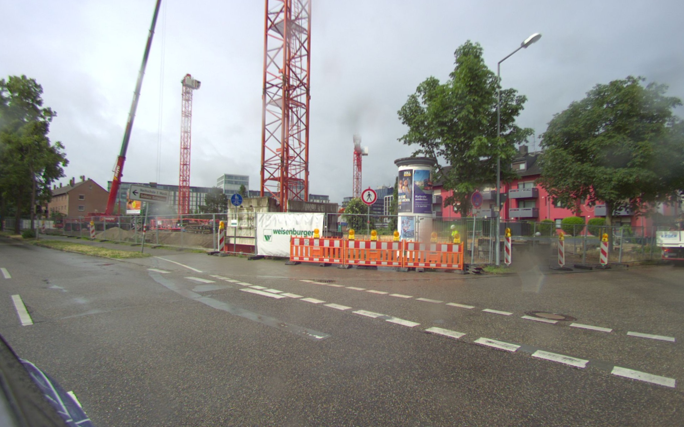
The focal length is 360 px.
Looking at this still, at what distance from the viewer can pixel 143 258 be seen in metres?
16.0

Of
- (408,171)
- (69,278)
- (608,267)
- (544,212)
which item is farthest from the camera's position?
(544,212)

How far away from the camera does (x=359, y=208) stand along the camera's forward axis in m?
58.3

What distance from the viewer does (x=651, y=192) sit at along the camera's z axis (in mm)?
19834

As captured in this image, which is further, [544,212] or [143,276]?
[544,212]

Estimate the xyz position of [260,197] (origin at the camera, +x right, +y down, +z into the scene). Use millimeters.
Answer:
(-4825, -937, 21089)

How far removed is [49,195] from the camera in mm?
40297

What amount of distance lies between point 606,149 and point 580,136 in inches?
71.5

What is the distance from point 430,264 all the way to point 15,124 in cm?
4630

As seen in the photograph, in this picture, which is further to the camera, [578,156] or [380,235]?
[380,235]

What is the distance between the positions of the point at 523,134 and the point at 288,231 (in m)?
10.3

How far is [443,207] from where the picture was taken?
15525mm

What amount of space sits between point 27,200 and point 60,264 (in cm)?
3680

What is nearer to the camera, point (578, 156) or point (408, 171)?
point (408, 171)

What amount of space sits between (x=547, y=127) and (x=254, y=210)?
20.8 meters

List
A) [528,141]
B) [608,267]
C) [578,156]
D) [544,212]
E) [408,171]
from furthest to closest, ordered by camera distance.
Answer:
[544,212] → [578,156] → [608,267] → [528,141] → [408,171]

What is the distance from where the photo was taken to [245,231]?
19.2 metres

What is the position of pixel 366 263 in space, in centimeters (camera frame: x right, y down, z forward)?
(88, 181, 1323)

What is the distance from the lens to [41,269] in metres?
11.4

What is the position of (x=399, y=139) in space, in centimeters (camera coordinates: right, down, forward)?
(256, -321, 1590)

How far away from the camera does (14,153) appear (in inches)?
1286

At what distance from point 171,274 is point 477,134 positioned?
11466mm

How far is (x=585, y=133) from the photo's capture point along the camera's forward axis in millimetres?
21147
